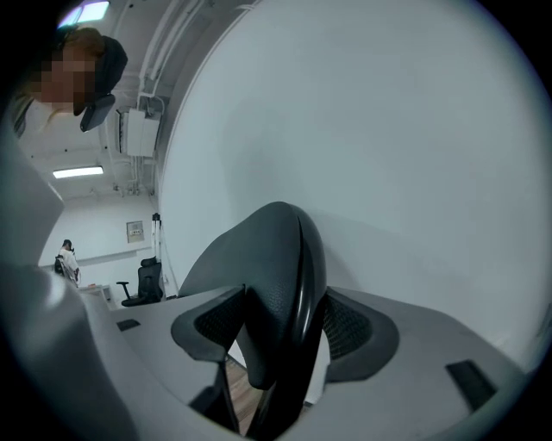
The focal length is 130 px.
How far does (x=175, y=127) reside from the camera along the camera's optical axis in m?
0.902

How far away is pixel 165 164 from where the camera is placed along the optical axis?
52.04 inches

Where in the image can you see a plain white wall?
(389, 128)

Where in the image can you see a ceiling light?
[77,172]

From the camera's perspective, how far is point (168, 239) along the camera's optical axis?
1.560m

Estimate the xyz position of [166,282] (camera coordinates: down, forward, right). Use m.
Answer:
(1.478, 2.350, -2.585)

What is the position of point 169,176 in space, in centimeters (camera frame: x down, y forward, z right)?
(-44.8, 107.1, -109.3)

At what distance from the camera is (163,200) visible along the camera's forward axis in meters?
1.551

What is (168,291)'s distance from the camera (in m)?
2.356

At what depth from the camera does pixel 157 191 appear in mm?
2503

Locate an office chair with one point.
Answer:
(148, 280)

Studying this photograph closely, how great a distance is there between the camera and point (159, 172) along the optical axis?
5.606ft

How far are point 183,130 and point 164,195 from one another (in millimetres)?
1170

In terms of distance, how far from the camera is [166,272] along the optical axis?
7.546 ft

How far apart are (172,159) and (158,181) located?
1716 millimetres
